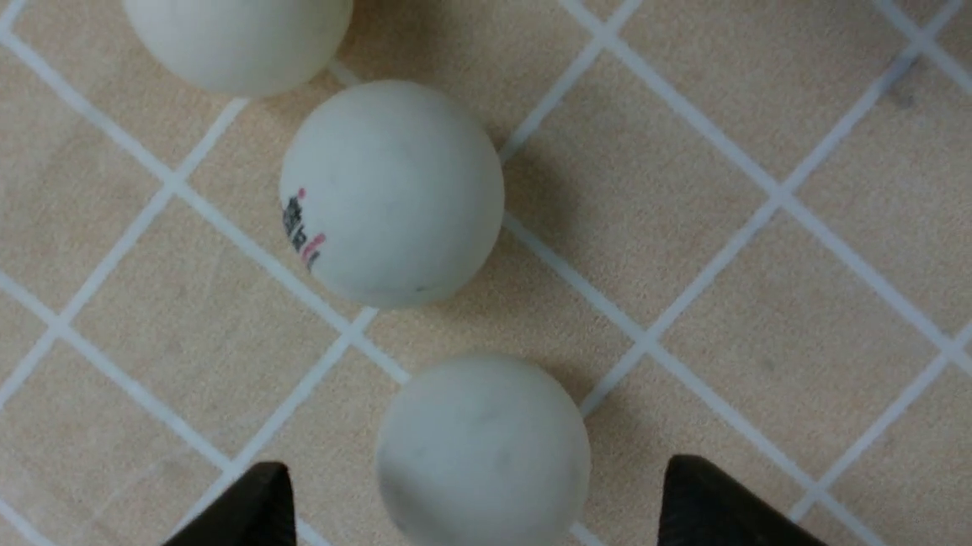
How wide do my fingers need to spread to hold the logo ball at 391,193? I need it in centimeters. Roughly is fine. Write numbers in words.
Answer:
four centimetres
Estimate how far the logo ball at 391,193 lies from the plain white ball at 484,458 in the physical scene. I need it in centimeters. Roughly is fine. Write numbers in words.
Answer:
five centimetres
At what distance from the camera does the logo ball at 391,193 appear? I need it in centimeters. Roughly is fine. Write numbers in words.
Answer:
twelve centimetres
